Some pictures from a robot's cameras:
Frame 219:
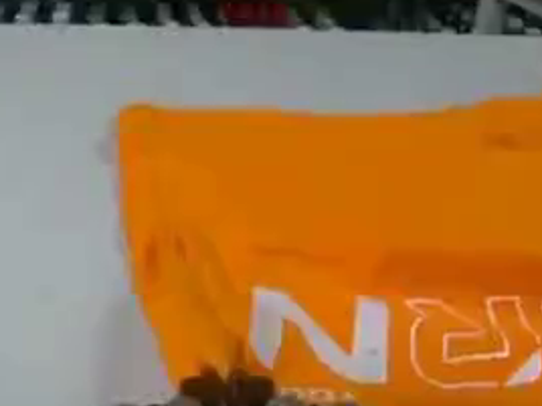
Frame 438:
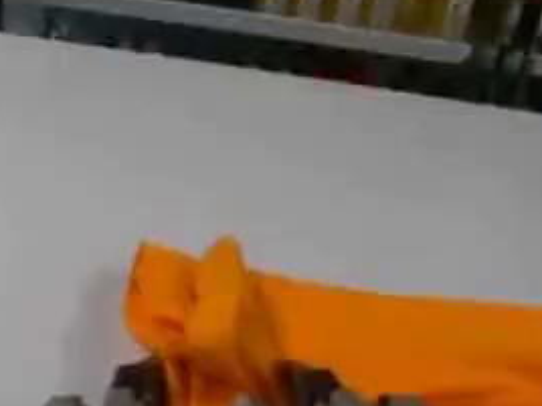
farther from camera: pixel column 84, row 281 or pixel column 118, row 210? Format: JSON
{"result": "pixel column 118, row 210"}
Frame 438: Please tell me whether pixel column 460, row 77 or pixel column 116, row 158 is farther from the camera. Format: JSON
{"result": "pixel column 460, row 77"}
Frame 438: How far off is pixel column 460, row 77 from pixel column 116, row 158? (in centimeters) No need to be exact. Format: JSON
{"result_cm": 118}
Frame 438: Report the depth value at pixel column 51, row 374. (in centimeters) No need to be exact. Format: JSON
{"result_cm": 20}
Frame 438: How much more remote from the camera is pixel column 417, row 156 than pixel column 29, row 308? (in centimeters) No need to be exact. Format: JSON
{"result_cm": 19}
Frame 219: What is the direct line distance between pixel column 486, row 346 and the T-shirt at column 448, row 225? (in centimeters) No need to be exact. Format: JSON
{"result_cm": 10}
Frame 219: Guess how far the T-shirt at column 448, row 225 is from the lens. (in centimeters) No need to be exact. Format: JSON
{"result_cm": 36}
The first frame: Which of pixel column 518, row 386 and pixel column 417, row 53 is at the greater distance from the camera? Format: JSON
{"result": "pixel column 417, row 53"}
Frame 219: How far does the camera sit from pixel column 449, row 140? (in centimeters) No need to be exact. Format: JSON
{"result_cm": 46}
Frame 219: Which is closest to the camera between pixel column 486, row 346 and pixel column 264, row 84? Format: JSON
{"result": "pixel column 486, row 346"}
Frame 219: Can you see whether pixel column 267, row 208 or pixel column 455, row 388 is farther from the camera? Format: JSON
{"result": "pixel column 267, row 208"}
